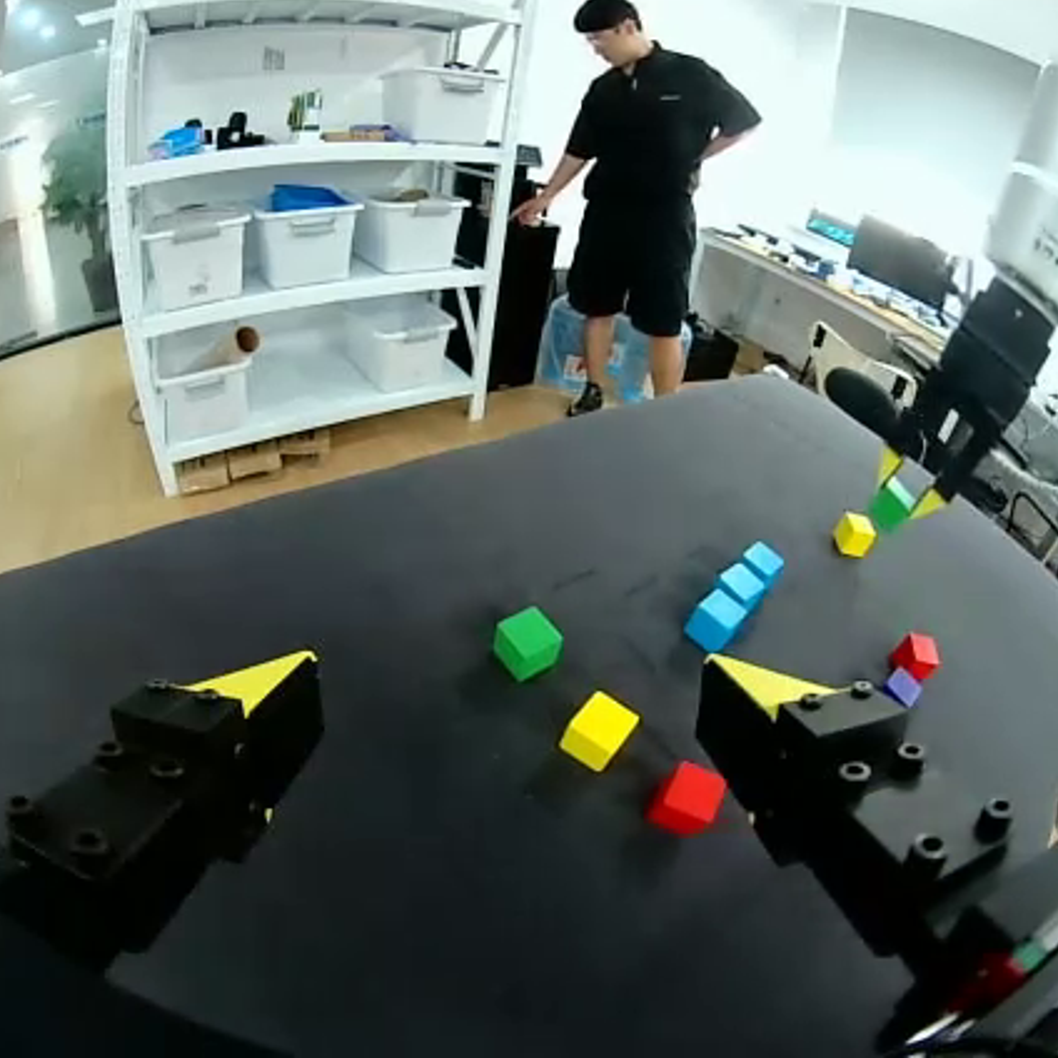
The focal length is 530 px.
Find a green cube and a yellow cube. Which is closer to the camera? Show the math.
Green cube: at (525, 640), depth ≈ 30.4 cm
Yellow cube: at (597, 732), depth ≈ 25.7 cm
Compare the depths: 25.7 < 30.4
Closer: yellow cube
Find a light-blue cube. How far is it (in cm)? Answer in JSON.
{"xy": [719, 615], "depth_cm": 33.4}
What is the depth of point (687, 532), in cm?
44.9
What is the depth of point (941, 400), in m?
0.274
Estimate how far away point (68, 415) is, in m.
1.571
